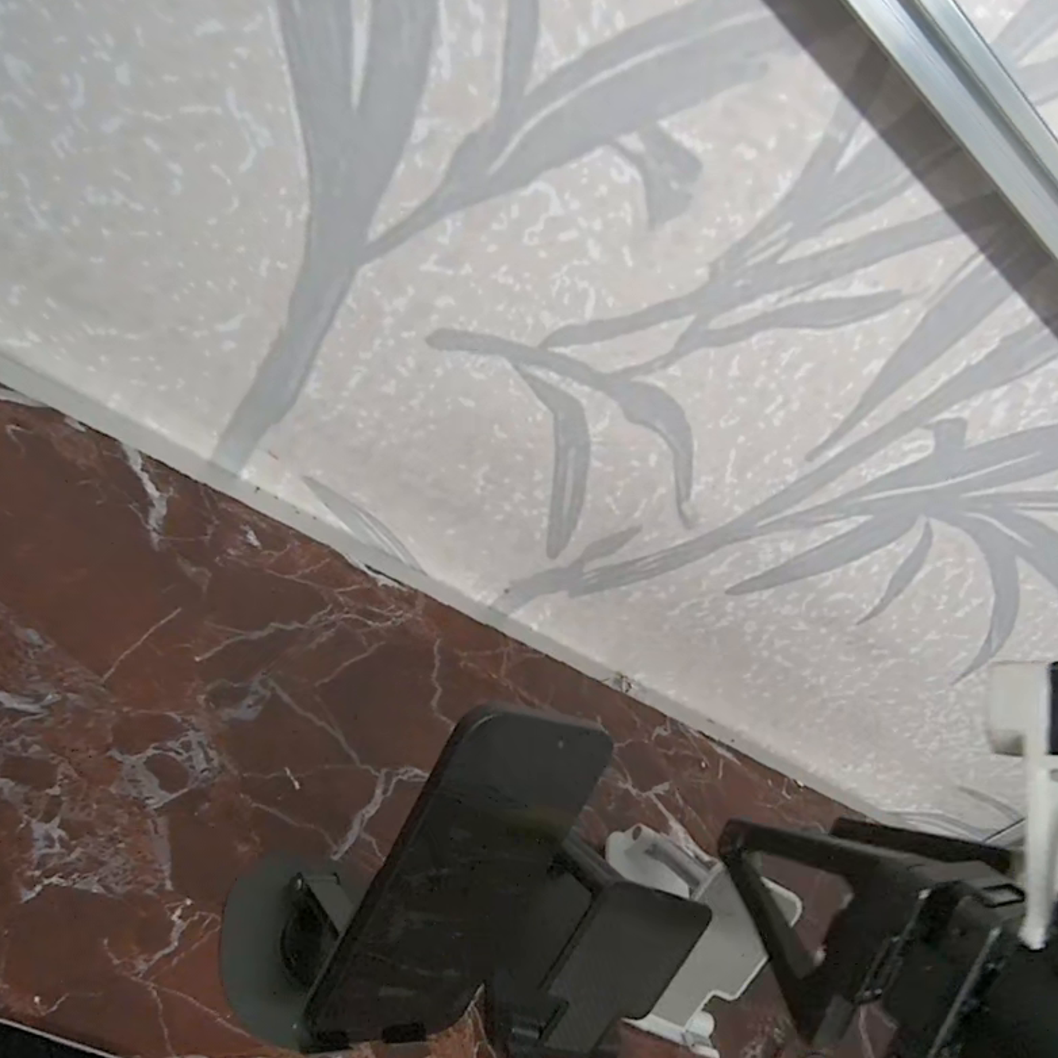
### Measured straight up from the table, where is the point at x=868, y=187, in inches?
12.8

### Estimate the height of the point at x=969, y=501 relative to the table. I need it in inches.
9.5

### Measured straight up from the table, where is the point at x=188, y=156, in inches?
5.2

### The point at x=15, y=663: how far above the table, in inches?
0.0

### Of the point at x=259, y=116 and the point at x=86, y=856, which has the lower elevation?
point at x=86, y=856

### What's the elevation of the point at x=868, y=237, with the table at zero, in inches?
12.1

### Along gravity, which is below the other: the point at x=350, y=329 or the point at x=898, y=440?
point at x=350, y=329

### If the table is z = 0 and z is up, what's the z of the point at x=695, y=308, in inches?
8.8

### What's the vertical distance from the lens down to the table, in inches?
14.4

